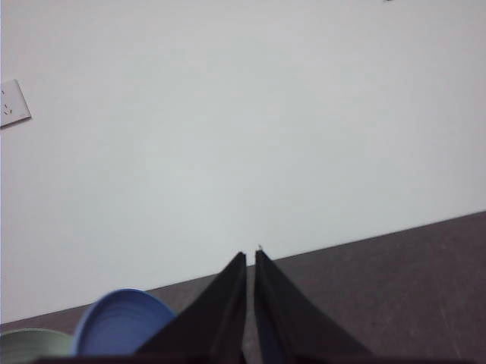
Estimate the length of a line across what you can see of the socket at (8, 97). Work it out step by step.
True size ≈ 8.9 cm
Opposite edges: (3, 82), (16, 121)
Size in the image = √((16 - 3)² + (121 - 82)²) = 41 px
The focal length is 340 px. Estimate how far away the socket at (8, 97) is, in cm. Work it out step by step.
Depth = focal length · true size / size in the image = 340 · 8.9 / 41 = 73.8 cm
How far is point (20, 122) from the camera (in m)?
0.786
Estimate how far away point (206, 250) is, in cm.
80.7
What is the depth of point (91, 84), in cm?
75.6
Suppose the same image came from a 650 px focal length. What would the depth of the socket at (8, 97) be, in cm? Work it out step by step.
Depth = focal length · true size / size in the image = 650 · 8.9 / 41 = 141.1 cm
